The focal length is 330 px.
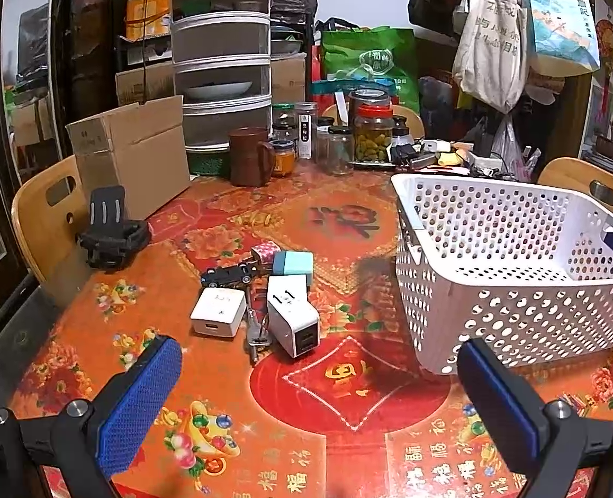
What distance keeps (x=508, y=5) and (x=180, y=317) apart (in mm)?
1132

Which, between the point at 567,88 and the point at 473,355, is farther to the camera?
the point at 567,88

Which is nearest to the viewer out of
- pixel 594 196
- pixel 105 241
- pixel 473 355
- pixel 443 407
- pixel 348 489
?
pixel 473 355

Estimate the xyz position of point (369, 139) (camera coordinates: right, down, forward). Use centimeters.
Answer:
(15.0, -26.2, 74.6)

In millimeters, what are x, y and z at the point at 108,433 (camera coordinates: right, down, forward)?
(-49, 46, 60)

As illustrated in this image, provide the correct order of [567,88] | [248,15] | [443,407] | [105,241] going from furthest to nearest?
[567,88], [248,15], [105,241], [443,407]

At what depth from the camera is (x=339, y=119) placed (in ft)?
3.795

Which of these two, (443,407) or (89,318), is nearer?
(443,407)

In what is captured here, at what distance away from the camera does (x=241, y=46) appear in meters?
0.615

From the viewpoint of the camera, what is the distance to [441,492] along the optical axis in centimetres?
17.6

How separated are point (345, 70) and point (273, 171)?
0.704 meters

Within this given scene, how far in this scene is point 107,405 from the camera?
0.222ft

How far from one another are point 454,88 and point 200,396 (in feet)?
4.677

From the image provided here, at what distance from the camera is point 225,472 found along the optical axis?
0.198m

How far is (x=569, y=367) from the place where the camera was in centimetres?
24.9

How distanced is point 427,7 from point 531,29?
370 mm

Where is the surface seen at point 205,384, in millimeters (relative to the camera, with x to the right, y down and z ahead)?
(-93, 123, 270)

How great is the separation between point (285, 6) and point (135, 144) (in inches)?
33.90

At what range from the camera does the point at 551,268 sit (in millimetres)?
386

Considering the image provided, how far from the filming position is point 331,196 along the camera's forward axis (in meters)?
0.629

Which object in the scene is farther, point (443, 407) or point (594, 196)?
point (594, 196)

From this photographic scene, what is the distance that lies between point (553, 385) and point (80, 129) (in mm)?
728

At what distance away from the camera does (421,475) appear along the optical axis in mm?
191
